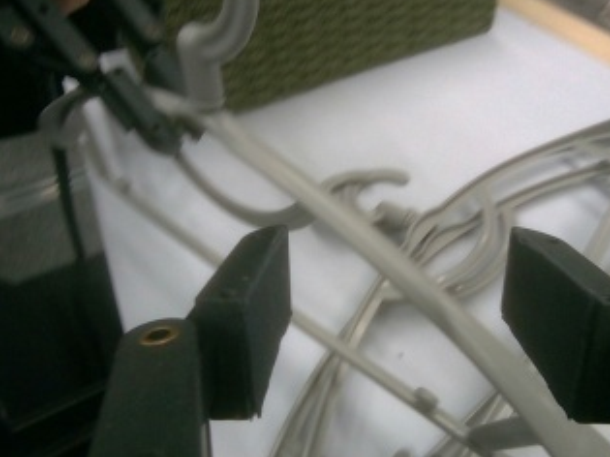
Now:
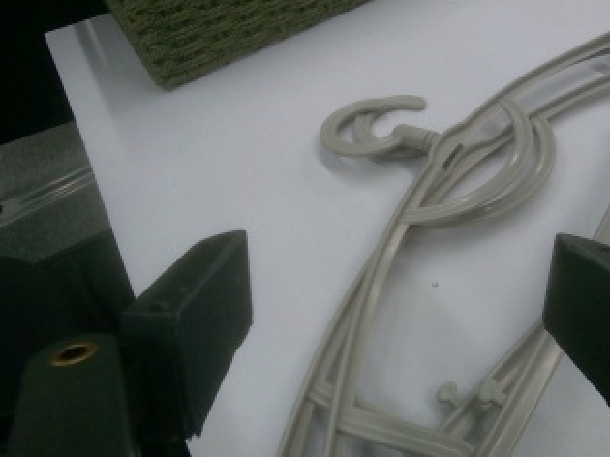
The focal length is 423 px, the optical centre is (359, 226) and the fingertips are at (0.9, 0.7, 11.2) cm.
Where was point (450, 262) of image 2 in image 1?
[416, 336]
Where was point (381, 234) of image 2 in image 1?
[359, 302]
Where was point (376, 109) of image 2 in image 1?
[364, 179]
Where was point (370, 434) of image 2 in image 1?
out of view
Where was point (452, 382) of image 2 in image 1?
[406, 448]
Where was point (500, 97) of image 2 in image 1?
[475, 184]
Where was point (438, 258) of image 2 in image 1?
[406, 332]
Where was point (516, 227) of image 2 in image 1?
[478, 306]
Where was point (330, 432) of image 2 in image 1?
out of view
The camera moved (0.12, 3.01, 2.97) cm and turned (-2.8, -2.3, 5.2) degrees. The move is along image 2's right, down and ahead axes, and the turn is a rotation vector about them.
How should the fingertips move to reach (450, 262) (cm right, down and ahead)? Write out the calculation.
In image 1: (416, 336)
Lens distortion: small
Without the rotation = (416, 336) rotated by (2.8, 2.3, -5.2) degrees = (441, 309)
Shift in y = 309 - 262 = 47 px
Pixels from centre = 309 - 226 = 83 px
Depth = (focal length * move down - pixels from centre * move ahead) / shift = (423 * 3.01 - 83 * 2.97) / 47 = (1273.23 - 246.51) / 47 = 1026.72 / 47 = 21.8 cm
Right of the camera = (x - centre x) * depth / focal length = (450 - 359) * 21.8 / 423 = 4.7 cm
Down from the camera = (y - centre y) * depth / focal length = (262 - 226) * 21.8 / 423 = 1.9 cm
From the fingertips = (right, down, depth) - fingertips = (4.7, 1.9, 21.8) - (0.9, 0.7, 11.2) = (3.8, 1.2, 10.6) cm
Between the fingers? no
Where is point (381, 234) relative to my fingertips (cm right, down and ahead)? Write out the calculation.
In image 1: (359, 302)
Lens distortion: small
Without the rotation = (359, 302) rotated by (2.8, 2.3, -5.2) degrees = (382, 280)
Shift in y = 280 - 234 = 46 px
Pixels from centre = 280 - 226 = 54 px
Depth = (focal length * move down - pixels from centre * move ahead) / shift = (423 * 3.01 - 54 * 2.97) / 46 = (1273.23 - 160.38) / 46 = 1112.85 / 46 = 24.2 cm
Right of the camera = (x - centre x) * depth / focal length = (381 - 359) * 24.2 / 423 = 1.3 cm
Down from the camera = (y - centre y) * depth / focal length = (234 - 226) * 24.2 / 423 = 0.5 cm
From the fingertips = (right, down, depth) - fingertips = (1.3, 0.5, 24.2) - (0.9, 0.7, 11.2) = (0.4, -0.2, 13.0) cm
Between the fingers? no
